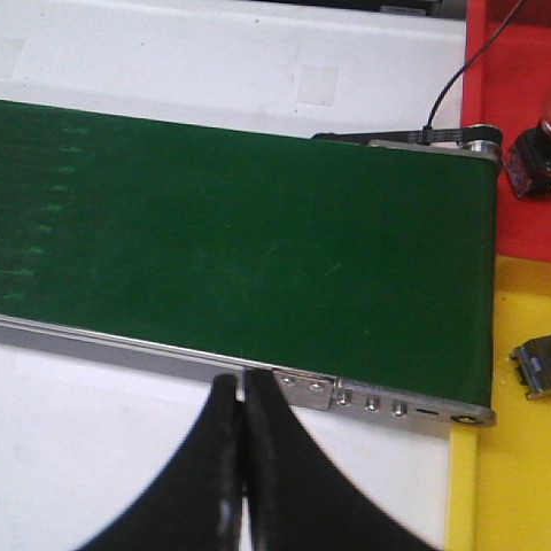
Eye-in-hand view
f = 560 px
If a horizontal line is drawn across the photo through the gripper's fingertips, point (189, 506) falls below it.
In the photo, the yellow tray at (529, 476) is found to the right of the gripper.
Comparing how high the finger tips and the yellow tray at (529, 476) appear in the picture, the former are higher.
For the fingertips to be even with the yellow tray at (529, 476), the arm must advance 16.8 centimetres.
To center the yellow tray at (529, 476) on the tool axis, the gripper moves 16.4 centimetres to the right and 16.1 centimetres down.
